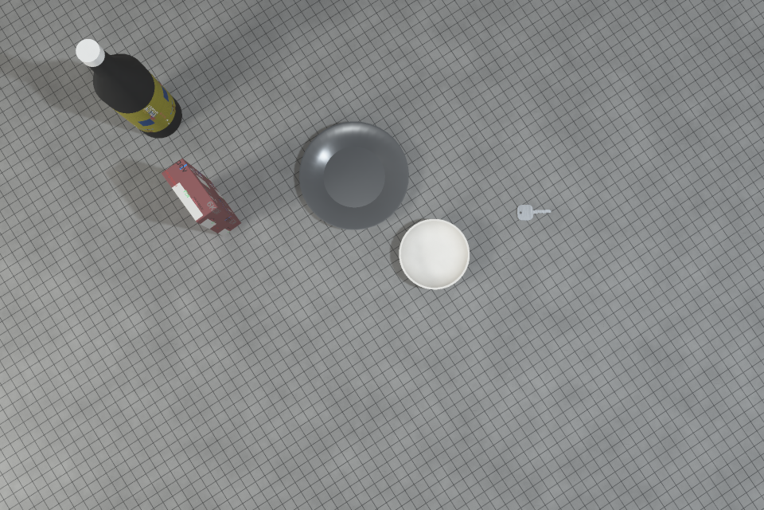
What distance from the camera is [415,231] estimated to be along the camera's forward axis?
1194mm

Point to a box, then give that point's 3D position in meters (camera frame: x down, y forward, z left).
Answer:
(200, 198), at (-0.079, 1.035, 0.253)

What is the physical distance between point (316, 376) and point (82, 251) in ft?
1.42

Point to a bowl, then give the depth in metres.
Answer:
[434, 254], 1.204 metres

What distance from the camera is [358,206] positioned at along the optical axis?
121.0cm

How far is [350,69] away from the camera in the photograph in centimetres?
123.3

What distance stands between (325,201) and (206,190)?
22.6cm

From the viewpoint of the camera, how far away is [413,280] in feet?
3.87

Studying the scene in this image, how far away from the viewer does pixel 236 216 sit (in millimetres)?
1212

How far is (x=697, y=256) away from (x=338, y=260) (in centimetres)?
58.6

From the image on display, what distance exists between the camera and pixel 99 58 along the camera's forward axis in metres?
0.93

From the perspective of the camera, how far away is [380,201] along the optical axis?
120.7 centimetres

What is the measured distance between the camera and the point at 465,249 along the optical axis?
3.892 ft

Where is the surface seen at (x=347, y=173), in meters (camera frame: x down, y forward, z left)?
(-0.134, 1.214, 0.057)

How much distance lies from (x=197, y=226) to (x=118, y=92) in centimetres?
27.2

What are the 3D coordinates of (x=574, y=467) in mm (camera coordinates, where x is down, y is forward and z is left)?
(338, 1180, -308)
